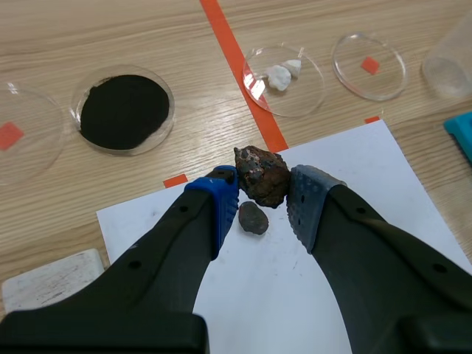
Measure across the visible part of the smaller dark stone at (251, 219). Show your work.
Physical size ~ 2.2 cm
Edge pixels: (242, 228), (261, 210)
Size in pixels = sqrt((261 - 242)**2 + (228 - 210)**2) = 26 px
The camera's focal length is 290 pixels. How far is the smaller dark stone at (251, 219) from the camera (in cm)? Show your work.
Distance = focal length * physical size / size in pixels = 290 * 2.2 / 26 = 24.5 cm
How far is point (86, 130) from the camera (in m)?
0.249
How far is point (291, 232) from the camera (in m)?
0.252
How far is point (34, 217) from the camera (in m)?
0.221
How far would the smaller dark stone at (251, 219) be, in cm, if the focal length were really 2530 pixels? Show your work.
Distance = focal length * physical size / size in pixels = 2530 * 2.2 / 26 = 214.1 cm
